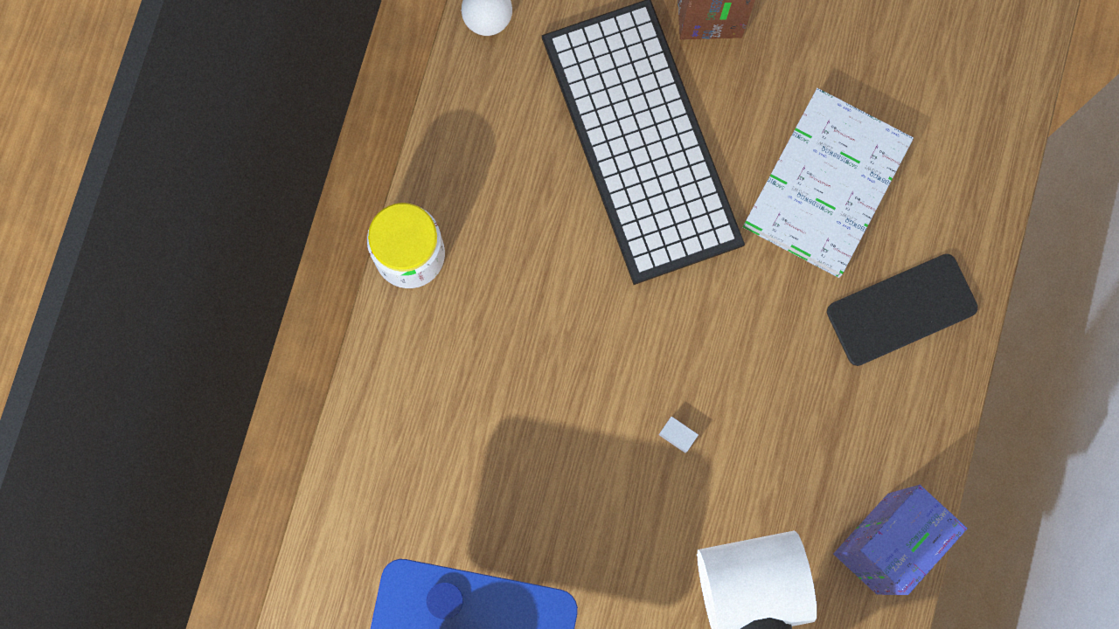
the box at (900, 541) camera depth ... 5.3 feet
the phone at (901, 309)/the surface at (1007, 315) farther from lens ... the surface at (1007, 315)
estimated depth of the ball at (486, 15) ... 6.0 feet
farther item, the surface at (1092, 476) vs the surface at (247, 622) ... the surface at (247, 622)
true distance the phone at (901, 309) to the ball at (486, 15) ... 1.8 feet
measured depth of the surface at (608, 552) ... 5.8 feet
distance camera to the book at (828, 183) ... 6.0 feet
